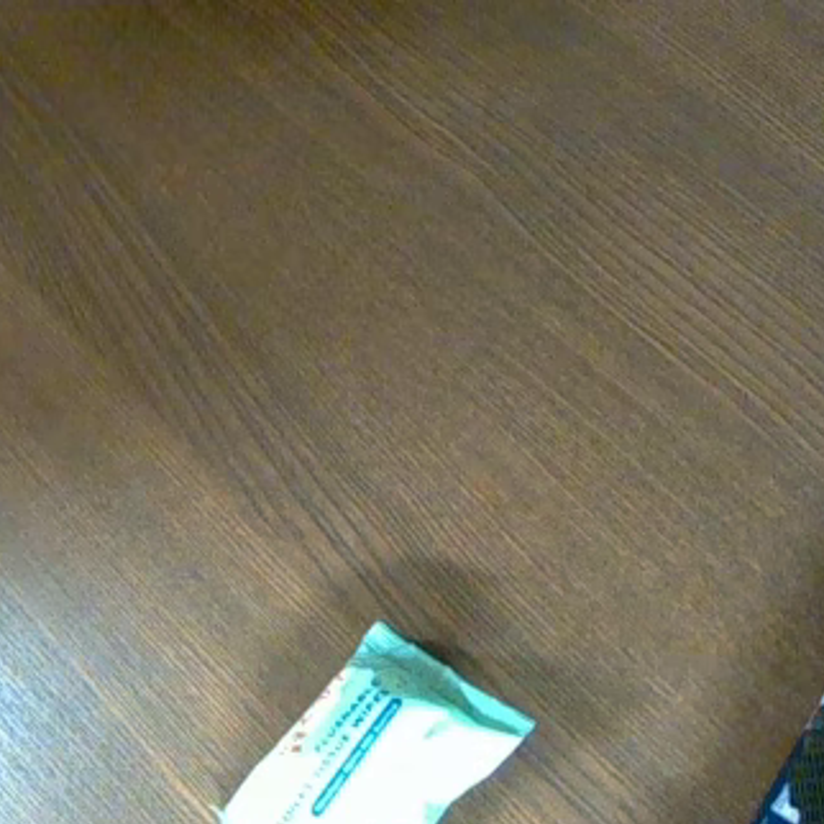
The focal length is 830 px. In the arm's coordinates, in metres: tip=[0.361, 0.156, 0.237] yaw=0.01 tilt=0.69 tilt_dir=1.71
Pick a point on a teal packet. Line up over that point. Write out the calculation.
Teal packet: pixel (400, 738)
Spot straight below the gripper: (452, 688)
Offset right in the picture ≈ -0.018 m
Offset up in the picture ≈ -0.017 m
Picture right, in the arm's axes = (cos(yaw), sin(yaw)) = (cos(0.01), sin(0.01)) = (1.000, 0.010)
Picture up, in the arm's axes = (-sin(yaw), cos(yaw)) = (-0.010, 1.000)
Move = offset right * picture right + offset up * picture up = -0.018 * (1.000, 0.010) + (-0.017) * (-0.010, 1.000) = (-0.018, -0.017) m
Goal = tip + move = (0.361, 0.156) + (-0.018, -0.017) = (0.343, 0.139) m
Distance to move = sqrt((-0.018)^2 + (-0.017)^2) = 0.025 m
Lined up already (within 0.02 m)? 0.025 >= 0.02, so no
